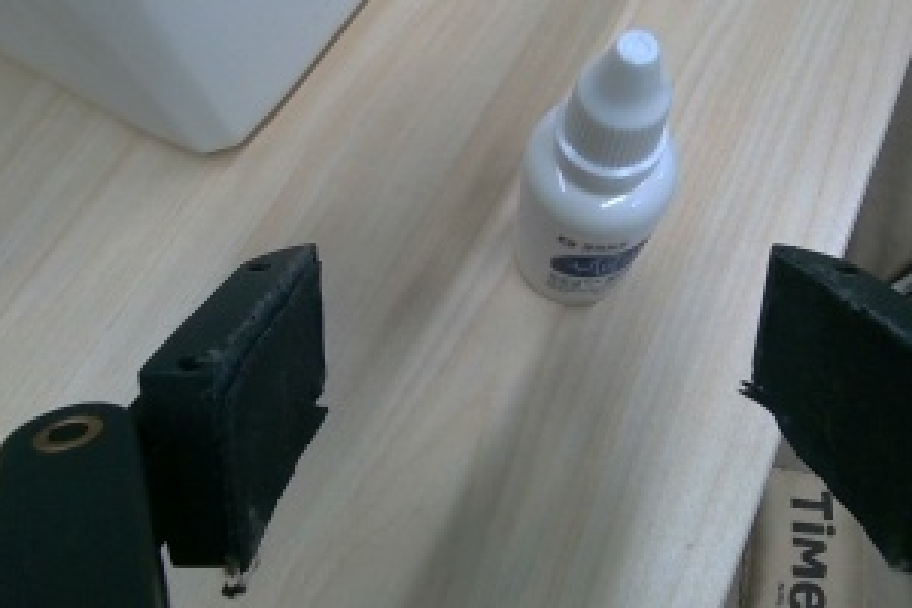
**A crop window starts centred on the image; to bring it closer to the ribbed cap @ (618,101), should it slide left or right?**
right

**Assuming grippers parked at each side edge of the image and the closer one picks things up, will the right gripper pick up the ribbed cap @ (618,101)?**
yes

